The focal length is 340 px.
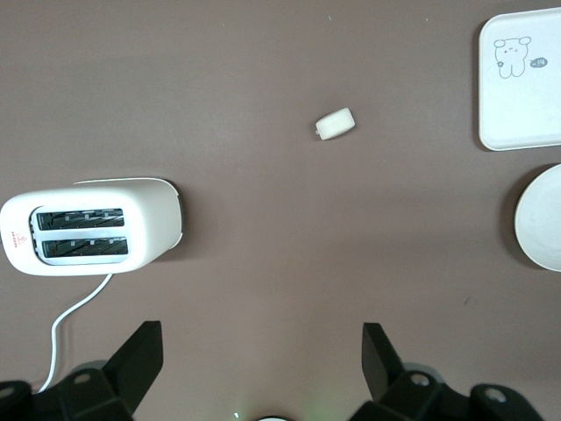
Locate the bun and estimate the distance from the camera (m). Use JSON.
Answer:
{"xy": [335, 123], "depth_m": 0.572}

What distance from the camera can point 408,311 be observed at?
659 millimetres

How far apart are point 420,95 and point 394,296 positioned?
1.223 feet

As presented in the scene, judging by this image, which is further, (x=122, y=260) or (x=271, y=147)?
(x=271, y=147)

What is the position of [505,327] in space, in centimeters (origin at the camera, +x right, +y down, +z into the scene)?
(43.4, 22.1, 65.7)

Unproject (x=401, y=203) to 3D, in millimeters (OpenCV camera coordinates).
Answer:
(218, -19, 625)

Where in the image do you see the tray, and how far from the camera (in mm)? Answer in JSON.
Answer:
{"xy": [521, 87], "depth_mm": 580}

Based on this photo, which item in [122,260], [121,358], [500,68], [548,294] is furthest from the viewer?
[548,294]

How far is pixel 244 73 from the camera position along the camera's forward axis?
1.957ft

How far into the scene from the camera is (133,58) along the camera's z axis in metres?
0.598

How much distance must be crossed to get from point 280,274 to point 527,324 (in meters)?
0.489

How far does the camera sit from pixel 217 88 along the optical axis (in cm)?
60.2

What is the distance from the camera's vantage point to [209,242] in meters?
0.650

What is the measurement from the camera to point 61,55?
0.602 metres

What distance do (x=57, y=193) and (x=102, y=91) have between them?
0.228 meters

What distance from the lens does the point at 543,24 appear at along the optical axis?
1.849 feet

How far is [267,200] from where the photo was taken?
0.633 metres

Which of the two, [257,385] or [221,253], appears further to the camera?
[257,385]

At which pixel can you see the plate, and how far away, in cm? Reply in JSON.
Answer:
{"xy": [543, 220], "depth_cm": 61.1}

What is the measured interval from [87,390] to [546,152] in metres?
0.746
